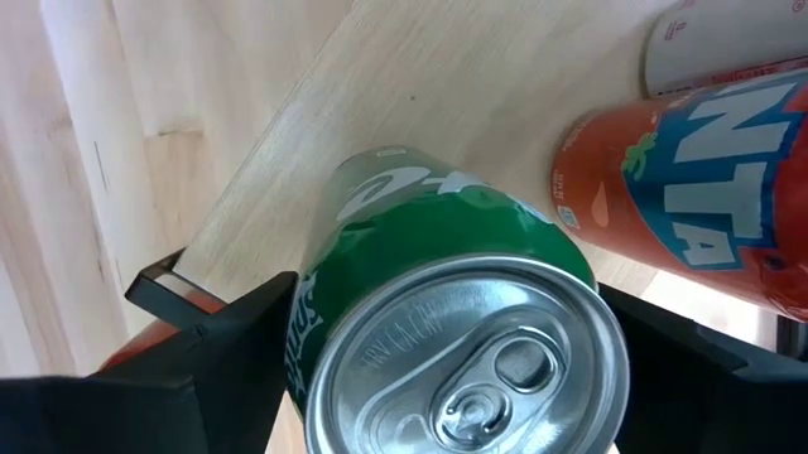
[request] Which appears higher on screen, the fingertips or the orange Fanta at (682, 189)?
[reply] the orange Fanta at (682, 189)
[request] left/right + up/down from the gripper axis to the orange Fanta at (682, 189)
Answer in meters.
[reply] right by 0.067 meters, up by 0.025 meters
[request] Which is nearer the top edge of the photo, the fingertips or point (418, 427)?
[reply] the fingertips
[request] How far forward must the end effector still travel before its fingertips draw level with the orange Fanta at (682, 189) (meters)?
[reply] 0.012 meters
